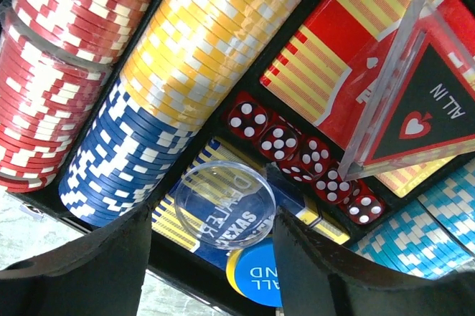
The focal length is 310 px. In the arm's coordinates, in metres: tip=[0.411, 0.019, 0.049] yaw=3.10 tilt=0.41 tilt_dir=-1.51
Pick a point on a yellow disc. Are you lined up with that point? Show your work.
Yellow disc: at (186, 46)
Where the gripper would land: (213, 202)
Error right in the picture ≈ -0.007 m
Error up in the picture ≈ 0.075 m
Picture right, in the arm's axes = (cos(yaw), sin(yaw)) = (cos(3.10), sin(3.10)) = (-0.999, 0.042)
Picture up, in the arm's axes = (-sin(yaw), cos(yaw)) = (-0.042, -0.999)
Move = error right × picture right + error up × picture up = -0.007 × (-0.999, 0.042) + 0.075 × (-0.042, -0.999) = (0.004, -0.075) m
New position = tip + move = (0.411, 0.019) + (0.004, -0.075) = (0.415, -0.056) m
Distance to move = √(0.004² + (-0.075)²) = 0.075 m
Lined up (within 0.02 m)? 0.075 ≥ 0.02, so no
